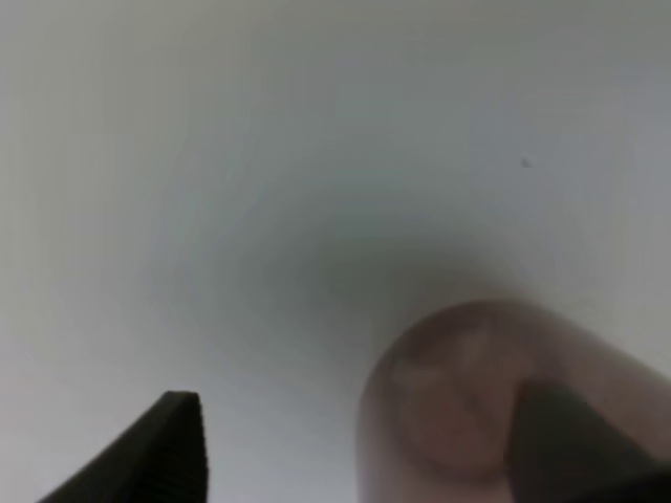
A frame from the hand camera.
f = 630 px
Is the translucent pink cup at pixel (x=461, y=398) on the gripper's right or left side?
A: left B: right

B

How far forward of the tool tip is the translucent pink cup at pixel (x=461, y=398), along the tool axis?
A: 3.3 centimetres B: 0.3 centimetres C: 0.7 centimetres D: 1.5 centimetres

A

